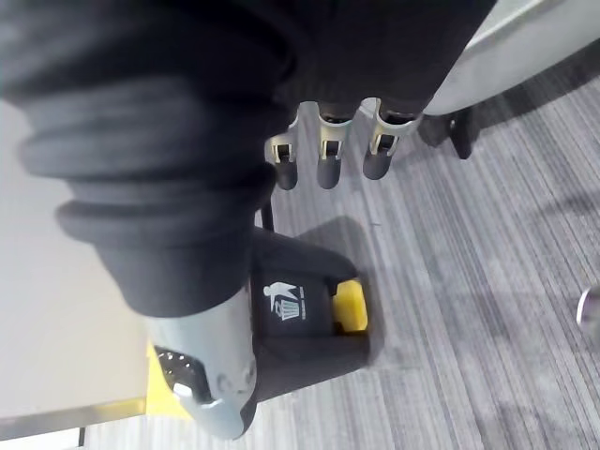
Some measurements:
[request] How far from the camera would you say the trash can located at x=305, y=314 is? Tell me briefly.
[reply] Roughly 553 millimeters.
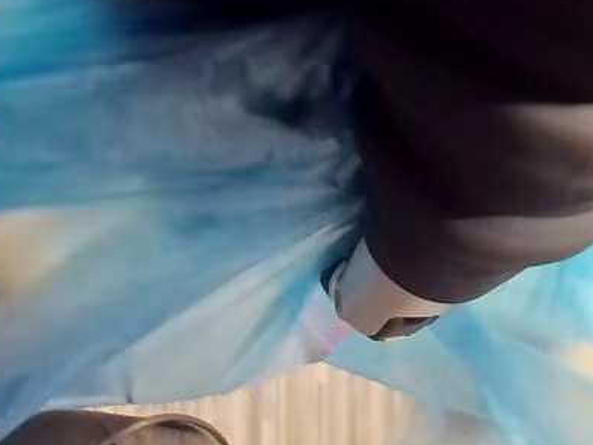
[request] How far from the camera would you say the point at x=580, y=190 is? Tell me briefly.
[reply] Roughly 57 millimeters.
